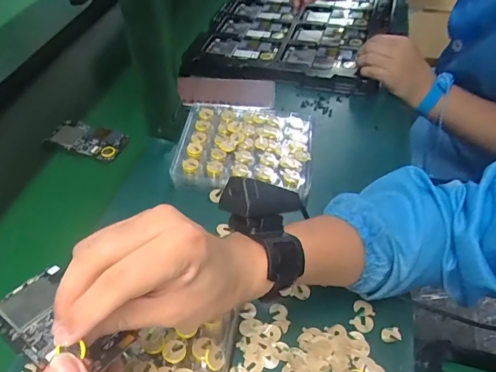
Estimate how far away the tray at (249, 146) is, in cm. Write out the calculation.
Opposite edges: (177, 142), (311, 156)
Physical span ≈ 17.6 cm
Span in pixels = √((311 - 177)² + (156 - 142)²) = 135 px
Focal length ≈ 400 px
Depth = focal length · physical span / span in pixels = 400 · 17.6 / 135 = 52.1 cm
